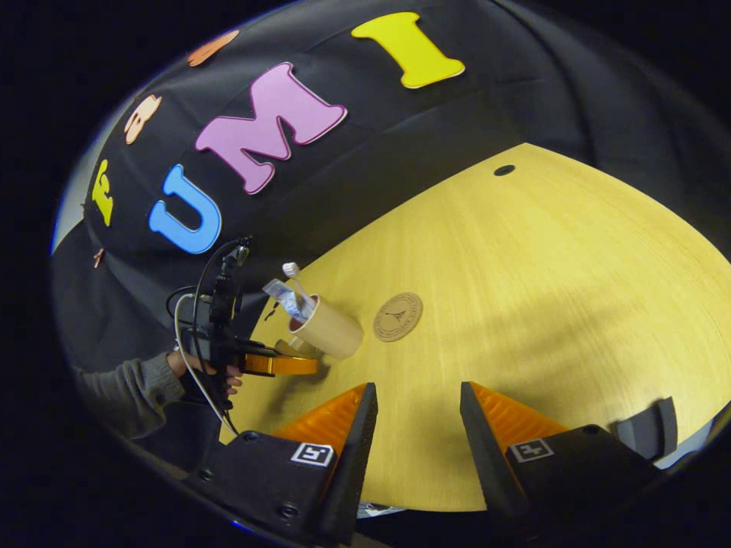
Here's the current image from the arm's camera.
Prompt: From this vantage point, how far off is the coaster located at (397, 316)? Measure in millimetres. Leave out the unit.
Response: 352

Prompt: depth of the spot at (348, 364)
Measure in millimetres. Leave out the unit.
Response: 357

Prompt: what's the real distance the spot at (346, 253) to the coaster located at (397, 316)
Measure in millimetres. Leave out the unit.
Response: 399

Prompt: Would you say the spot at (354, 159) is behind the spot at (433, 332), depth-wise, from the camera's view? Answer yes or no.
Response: Yes

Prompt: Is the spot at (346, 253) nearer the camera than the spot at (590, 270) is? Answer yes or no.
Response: No

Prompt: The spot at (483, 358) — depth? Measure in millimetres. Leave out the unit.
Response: 208

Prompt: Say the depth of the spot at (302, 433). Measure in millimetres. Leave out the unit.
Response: 88

